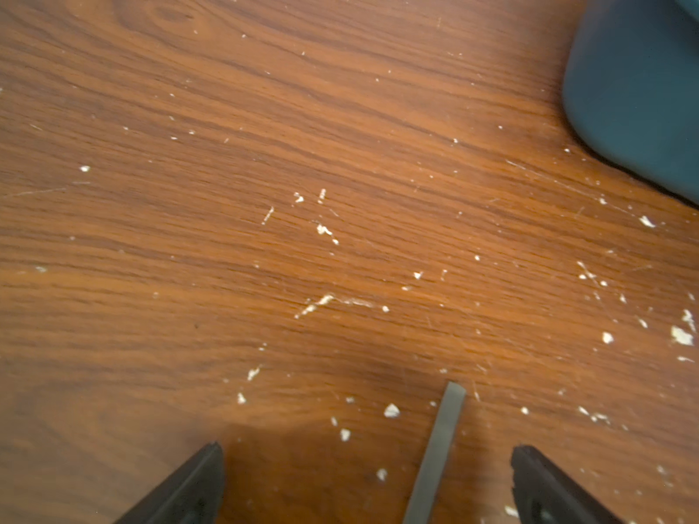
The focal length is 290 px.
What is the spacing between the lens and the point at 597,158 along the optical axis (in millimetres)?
161

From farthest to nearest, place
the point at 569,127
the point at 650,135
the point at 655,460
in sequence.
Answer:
1. the point at 569,127
2. the point at 650,135
3. the point at 655,460

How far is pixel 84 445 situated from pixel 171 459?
0.028 meters

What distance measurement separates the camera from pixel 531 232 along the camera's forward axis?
0.463ft

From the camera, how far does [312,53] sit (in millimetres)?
168

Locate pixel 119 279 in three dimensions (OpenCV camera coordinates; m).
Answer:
(-0.088, 0.007, 0.117)

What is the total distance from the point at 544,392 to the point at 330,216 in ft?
0.370

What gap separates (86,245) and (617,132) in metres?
0.243

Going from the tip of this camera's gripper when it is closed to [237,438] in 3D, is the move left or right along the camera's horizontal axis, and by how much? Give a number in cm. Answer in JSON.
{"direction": "left", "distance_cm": 4.3}

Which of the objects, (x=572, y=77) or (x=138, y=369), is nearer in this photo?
(x=138, y=369)

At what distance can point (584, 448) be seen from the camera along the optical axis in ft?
0.341

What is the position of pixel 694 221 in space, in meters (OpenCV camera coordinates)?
(0.186, -0.021, 0.151)

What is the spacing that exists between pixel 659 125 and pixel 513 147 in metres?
0.059

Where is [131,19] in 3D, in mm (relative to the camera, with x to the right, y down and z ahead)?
(-109, -113, 163)

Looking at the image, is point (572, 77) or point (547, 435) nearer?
point (547, 435)

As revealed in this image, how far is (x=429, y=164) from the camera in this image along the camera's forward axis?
14.8 cm

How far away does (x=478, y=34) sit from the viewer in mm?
187

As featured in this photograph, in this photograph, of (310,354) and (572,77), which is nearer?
(310,354)

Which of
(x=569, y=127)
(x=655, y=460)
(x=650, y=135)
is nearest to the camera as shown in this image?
(x=655, y=460)

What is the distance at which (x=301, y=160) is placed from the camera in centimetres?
14.2

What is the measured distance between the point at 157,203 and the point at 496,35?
0.212 metres

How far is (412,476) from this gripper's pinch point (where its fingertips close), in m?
0.022

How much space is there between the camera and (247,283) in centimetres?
12.0

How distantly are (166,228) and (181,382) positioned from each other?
0.189ft

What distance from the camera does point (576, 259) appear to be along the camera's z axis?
13.7cm

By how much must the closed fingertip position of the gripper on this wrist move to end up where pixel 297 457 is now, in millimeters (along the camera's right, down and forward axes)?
(-22, 4, 5)
